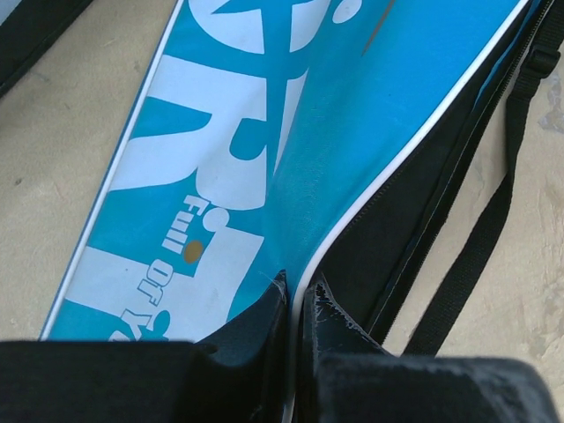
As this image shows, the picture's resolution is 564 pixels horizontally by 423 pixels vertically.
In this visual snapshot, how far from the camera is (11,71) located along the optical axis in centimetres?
22.1

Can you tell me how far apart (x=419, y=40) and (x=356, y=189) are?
0.064 metres

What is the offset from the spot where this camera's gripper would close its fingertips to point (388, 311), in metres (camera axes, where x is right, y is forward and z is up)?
(0.059, 0.086, -0.037)

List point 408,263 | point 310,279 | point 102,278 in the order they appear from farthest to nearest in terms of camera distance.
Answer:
point 408,263
point 102,278
point 310,279

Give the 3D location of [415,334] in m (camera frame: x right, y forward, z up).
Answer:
(0.086, 0.234, -0.079)

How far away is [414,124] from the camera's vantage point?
0.122 meters

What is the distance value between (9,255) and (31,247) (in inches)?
0.43

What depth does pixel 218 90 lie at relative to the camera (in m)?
0.238

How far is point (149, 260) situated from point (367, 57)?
0.157 meters

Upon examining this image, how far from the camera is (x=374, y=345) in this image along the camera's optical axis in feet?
0.252

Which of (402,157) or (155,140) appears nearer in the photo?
(402,157)

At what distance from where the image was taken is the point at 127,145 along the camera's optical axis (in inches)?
9.14

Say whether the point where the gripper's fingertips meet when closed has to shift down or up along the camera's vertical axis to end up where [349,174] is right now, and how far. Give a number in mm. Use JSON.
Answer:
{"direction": "up", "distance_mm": 39}

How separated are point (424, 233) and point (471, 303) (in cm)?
5.7

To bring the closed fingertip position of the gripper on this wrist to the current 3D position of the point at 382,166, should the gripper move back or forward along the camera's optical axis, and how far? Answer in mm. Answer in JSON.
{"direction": "back", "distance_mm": 28}

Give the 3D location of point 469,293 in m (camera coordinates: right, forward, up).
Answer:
(0.126, 0.241, -0.055)

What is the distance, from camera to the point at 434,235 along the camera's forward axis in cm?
24.4

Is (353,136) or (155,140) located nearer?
(353,136)

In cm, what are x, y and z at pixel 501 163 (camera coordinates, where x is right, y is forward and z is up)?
(15.9, 25.7, 3.5)

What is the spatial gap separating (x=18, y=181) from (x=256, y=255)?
0.450 feet

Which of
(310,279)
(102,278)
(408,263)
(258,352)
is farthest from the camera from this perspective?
(408,263)

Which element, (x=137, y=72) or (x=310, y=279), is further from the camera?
(x=137, y=72)

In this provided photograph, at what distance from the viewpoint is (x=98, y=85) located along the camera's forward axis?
0.780 feet

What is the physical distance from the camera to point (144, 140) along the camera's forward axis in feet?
0.763

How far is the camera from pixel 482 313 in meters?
0.240

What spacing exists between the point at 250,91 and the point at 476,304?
0.203 m

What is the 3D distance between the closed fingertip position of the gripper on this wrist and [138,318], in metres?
0.115
